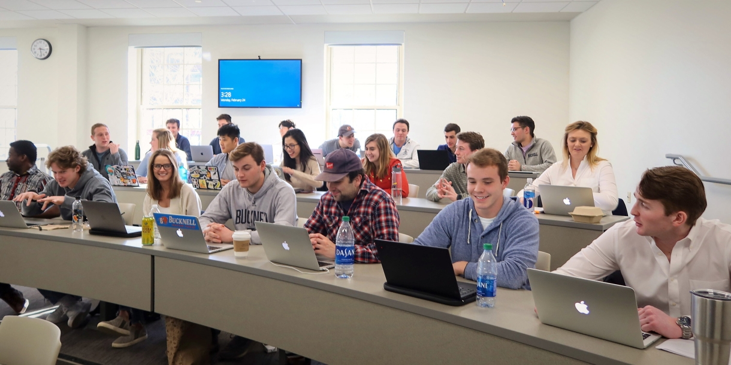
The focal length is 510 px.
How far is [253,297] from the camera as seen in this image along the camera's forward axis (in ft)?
6.89

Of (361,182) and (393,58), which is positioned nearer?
(361,182)

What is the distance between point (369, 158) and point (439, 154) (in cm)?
144

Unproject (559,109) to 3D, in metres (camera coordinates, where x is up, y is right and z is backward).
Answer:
(1.10, 2.92, -7.62)

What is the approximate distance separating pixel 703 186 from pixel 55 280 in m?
2.94

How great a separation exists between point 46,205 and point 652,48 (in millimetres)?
5477

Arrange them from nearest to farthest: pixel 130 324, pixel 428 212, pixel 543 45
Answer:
pixel 130 324, pixel 428 212, pixel 543 45

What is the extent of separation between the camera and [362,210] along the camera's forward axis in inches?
93.3

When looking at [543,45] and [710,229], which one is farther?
[543,45]

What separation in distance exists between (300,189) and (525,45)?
15.7ft

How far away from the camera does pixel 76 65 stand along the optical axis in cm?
832

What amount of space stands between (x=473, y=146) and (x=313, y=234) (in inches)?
73.9

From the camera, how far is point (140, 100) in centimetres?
870

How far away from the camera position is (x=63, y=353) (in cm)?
283

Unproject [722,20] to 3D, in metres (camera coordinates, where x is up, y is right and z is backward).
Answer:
(1.28, 2.81, -3.98)

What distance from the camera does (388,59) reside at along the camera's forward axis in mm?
8062

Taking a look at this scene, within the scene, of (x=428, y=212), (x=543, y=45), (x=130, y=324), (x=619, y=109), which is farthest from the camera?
(x=543, y=45)

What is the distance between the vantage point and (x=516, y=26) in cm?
757

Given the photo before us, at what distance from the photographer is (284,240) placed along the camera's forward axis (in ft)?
6.77

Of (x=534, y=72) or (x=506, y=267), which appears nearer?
(x=506, y=267)

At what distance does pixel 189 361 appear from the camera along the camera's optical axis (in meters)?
2.43

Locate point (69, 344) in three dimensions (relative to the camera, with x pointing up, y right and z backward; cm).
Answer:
(-95, -174, -297)

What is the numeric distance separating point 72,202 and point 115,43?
6229 mm
